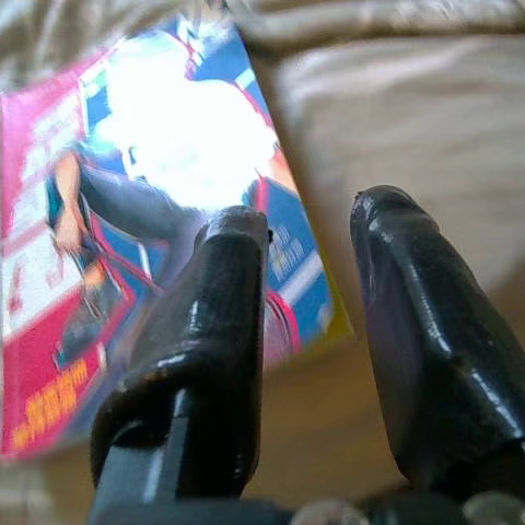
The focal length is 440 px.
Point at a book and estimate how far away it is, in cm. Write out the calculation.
Location: (149, 137)
Edges: (1, 274), (288, 167)
Size in the image = √((288 − 1)² + (274 − 167)²) = 306 px
Physical size ≈ 13.4 cm
Distance = focal length × physical size ÷ size in the image = 440 × 13.4 ÷ 306 = 19.3 cm
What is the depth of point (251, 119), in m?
0.20
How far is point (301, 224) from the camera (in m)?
0.18
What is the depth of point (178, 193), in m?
0.19
